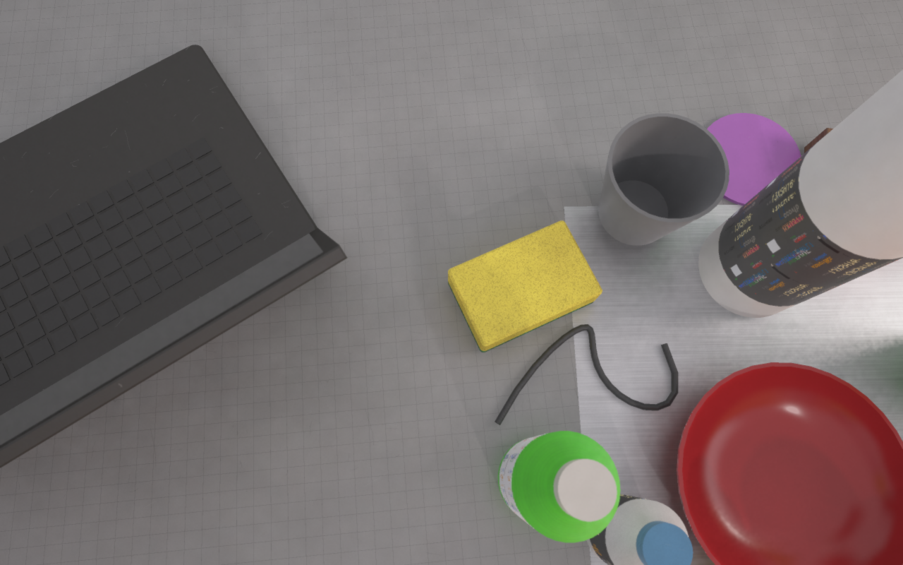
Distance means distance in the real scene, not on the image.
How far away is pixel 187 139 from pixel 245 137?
5.3 cm

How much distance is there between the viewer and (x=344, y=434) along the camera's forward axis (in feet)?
1.57

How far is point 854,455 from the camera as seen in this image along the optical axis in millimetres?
459

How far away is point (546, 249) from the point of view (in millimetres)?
489

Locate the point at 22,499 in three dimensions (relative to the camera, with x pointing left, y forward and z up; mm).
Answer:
(334, 462, -169)

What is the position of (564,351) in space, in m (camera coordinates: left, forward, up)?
(-0.095, 0.498, -0.058)

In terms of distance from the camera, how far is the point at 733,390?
46.6 cm

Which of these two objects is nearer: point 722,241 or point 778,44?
point 722,241

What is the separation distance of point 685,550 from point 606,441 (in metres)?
0.13

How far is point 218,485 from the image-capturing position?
0.47 m

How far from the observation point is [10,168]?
52.9 centimetres

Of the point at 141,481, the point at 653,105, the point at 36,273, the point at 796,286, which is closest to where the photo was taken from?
the point at 796,286

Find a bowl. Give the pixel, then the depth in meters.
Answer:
(791, 471), 0.467 meters

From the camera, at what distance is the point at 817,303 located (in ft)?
1.68

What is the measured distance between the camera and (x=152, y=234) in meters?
0.51

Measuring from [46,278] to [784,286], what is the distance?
586 millimetres

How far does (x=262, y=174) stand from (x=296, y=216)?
5.2 cm

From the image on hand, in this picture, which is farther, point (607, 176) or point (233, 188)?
point (233, 188)
